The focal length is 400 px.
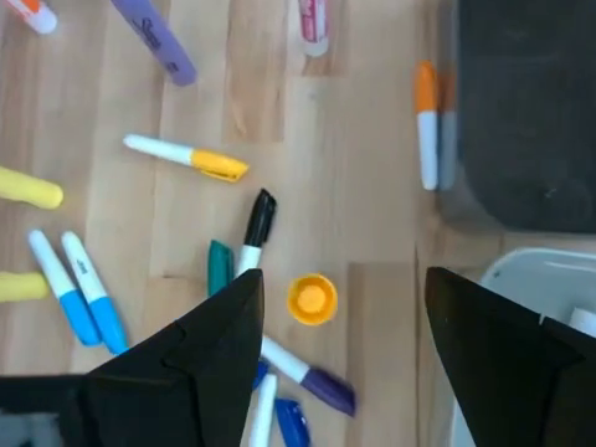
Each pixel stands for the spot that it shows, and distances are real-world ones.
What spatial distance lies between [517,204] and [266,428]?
212 mm

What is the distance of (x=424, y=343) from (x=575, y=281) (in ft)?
0.327

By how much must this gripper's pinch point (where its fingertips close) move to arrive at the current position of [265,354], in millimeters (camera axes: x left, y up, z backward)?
(35, -62, -141)

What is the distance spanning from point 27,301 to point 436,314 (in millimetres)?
275

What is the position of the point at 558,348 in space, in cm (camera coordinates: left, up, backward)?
(-4.3, -2.1, -6.4)

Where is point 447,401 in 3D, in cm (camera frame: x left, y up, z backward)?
(-9.2, -11.0, -24.4)

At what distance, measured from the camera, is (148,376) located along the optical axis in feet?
0.190

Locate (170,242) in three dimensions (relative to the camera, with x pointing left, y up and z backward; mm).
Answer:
(84, -13, -273)

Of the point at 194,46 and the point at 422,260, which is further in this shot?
the point at 194,46

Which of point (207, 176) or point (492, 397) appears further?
point (207, 176)

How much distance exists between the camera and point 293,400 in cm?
25.0

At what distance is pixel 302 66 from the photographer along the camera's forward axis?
0.929 ft

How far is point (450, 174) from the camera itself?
0.243 metres

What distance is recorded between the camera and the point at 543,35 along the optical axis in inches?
10.61

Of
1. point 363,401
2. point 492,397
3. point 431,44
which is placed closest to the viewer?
point 492,397

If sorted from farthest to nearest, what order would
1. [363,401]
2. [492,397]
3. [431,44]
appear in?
[431,44], [363,401], [492,397]

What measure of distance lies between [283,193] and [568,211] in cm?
18.6

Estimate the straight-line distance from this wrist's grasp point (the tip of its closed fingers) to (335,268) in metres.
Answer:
0.154

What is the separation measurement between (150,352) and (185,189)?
0.223 metres

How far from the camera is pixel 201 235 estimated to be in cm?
27.2

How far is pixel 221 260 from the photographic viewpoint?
0.259m

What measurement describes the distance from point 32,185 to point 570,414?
292 millimetres

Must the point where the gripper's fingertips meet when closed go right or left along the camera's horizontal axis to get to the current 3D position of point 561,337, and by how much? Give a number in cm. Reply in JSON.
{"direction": "right", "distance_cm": 3.1}

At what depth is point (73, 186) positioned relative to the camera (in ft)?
0.933

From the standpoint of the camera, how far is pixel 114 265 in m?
0.274

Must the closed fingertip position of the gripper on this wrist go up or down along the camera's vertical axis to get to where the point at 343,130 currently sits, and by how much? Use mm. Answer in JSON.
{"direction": "up", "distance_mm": 81}
